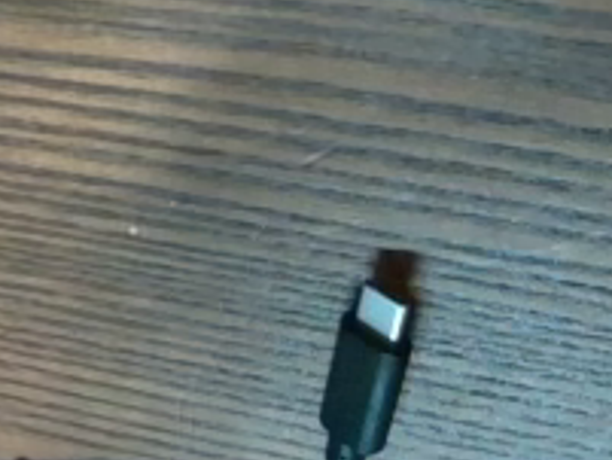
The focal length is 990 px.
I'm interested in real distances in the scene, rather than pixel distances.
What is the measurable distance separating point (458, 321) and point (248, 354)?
0.118 ft

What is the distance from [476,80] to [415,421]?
0.190 feet

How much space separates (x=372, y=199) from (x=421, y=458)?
4.6 cm

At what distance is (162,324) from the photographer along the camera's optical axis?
0.17 metres

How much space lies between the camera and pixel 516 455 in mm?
159

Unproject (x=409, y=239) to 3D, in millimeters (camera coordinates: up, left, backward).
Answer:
(-1, -16, -150)

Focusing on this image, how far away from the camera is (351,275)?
15.5 centimetres

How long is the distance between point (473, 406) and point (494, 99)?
0.05 meters

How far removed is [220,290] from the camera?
16.3 cm

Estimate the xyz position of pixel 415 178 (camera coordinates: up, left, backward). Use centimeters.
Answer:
(0.8, -1.6, -14.6)

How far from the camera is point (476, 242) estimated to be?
147 millimetres

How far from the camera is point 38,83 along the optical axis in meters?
0.16

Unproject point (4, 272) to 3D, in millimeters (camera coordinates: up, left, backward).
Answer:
(-7, 52, -174)

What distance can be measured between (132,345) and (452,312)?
5.6cm

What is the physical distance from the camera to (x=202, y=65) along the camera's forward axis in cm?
14.8

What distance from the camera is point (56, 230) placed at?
0.550ft

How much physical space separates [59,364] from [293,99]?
0.223ft

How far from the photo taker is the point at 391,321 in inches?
5.86
